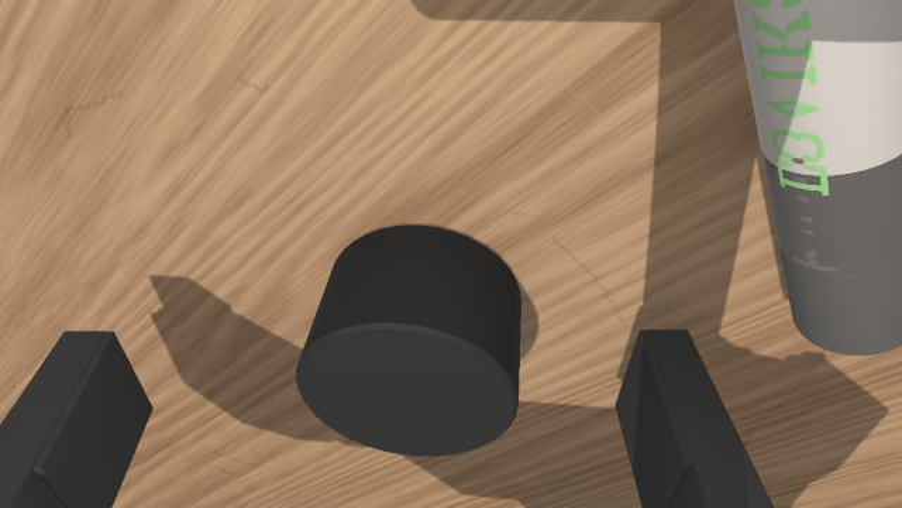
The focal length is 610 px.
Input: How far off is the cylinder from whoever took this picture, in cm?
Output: 9.4 cm.
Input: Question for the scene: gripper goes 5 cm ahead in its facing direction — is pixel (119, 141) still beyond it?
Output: No.
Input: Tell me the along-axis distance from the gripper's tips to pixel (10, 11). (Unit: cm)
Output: 2.0 cm.
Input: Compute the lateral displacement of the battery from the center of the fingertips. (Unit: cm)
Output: 5.9 cm right.
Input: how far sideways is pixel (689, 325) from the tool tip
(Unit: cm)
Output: 6.1 cm right.
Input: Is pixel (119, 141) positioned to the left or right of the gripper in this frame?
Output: Left.
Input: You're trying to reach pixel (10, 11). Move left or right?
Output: Left.
